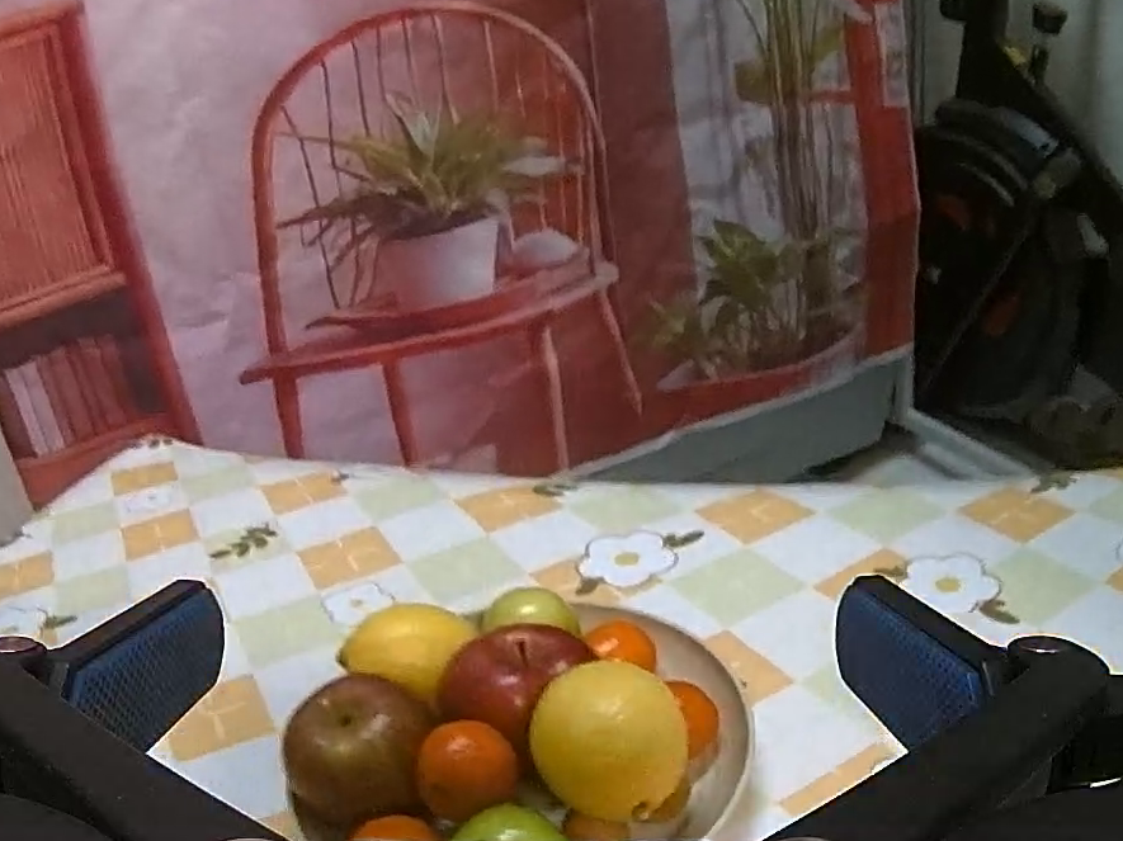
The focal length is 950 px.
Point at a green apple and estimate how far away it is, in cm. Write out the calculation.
Pixel: (525, 606)
Endpoints: (487, 608), (574, 612)
Span in pixels = sqrt((574 - 487)^2 + (612 - 608)^2) = 87 px
True span ≈ 4.1 cm
Depth = focal length * true span / span in pixels = 950 * 4.1 / 87 = 44.8 cm
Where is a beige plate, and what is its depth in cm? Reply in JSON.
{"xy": [688, 652], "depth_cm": 41.5}
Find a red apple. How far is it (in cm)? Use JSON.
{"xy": [498, 675], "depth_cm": 36.4}
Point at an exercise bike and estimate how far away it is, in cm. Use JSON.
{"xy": [1048, 274], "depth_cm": 120.7}
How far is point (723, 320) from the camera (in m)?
1.244
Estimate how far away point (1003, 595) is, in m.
0.435
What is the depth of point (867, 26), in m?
1.193
